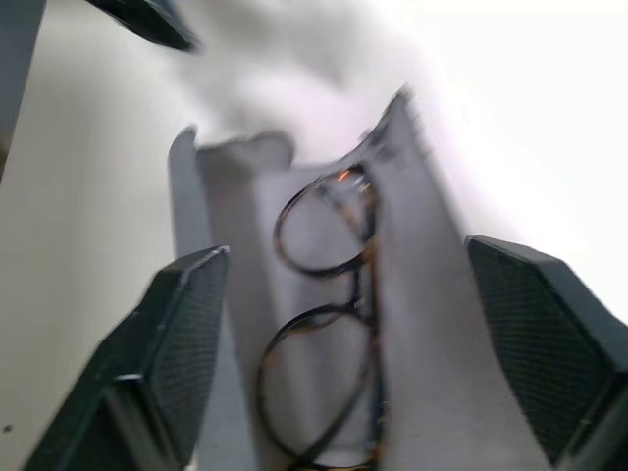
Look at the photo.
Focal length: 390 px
Q: Quick one: depth of the point at (x=354, y=139)?
A: approx. 21.4 centimeters
Q: distance from the point at (x=500, y=270) to the point at (x=315, y=341)?
A: approx. 9.4 centimeters
Q: Based on this photo, what's the distance between the point at (x=284, y=424) and the point at (x=357, y=406)?
A: approx. 2.9 centimeters
Q: When you look at this picture and think about how far things are from the camera, which would you say is nearer, the point at (x=500, y=270) or the point at (x=284, y=424)?
A: the point at (x=500, y=270)
